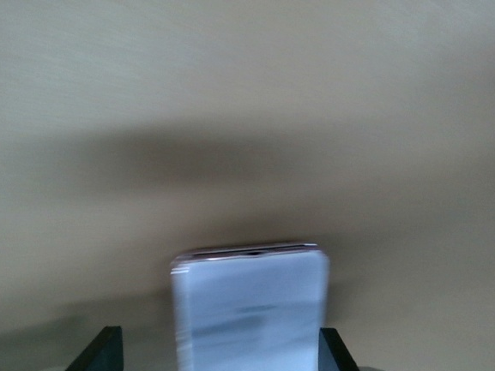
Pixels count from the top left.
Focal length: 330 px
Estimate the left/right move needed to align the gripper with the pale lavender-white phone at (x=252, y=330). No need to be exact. The off-center distance of the pale lavender-white phone at (x=252, y=330) from the gripper centerline is 16 mm to the right.
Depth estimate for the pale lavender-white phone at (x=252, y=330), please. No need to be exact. In camera coordinates, the pale lavender-white phone at (x=252, y=330) has a depth of 164 mm.
